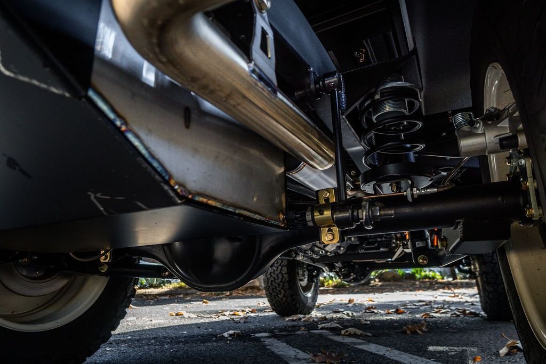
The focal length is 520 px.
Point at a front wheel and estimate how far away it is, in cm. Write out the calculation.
Pixel: (491, 287)
Edges: (481, 254), (500, 320)
Size in the image = sqrt((500 - 481)^2 + (320 - 254)^2) = 69 px
True size: about 50.0 cm
Distance from the camera = focal length * true size / size in the image = 520 * 50.0 / 69 = 376.8 cm
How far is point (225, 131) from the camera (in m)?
1.561
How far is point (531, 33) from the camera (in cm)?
139.5
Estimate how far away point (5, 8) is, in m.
1.091
